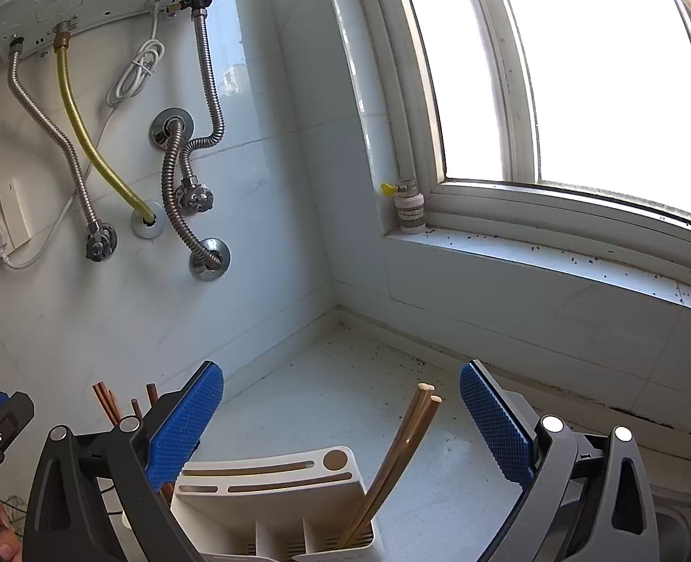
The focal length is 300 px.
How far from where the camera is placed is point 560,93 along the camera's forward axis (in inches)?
10.11

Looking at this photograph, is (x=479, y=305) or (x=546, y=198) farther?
(x=479, y=305)

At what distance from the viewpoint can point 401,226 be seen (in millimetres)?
440

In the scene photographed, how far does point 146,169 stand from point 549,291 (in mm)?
535

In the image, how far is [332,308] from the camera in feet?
2.041

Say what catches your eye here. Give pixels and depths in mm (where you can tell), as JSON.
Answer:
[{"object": "light bamboo chopsticks", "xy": [400, 452], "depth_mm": 159}, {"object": "window", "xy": [573, 75]}]

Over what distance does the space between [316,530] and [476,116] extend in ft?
1.766

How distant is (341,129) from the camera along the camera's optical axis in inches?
15.82

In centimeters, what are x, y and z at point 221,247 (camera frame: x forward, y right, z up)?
(41.7, -18.7, 5.1)

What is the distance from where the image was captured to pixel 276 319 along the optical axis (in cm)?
53.0

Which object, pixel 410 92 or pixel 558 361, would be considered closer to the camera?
pixel 558 361

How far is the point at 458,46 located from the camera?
0.981 ft

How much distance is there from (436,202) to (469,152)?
95 mm

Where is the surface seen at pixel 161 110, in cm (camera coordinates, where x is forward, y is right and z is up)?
(30.1, -25.5, 23.9)

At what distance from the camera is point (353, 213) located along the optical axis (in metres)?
0.471

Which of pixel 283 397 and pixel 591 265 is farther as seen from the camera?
pixel 283 397

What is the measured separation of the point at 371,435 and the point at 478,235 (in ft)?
1.049

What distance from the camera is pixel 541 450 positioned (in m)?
0.060
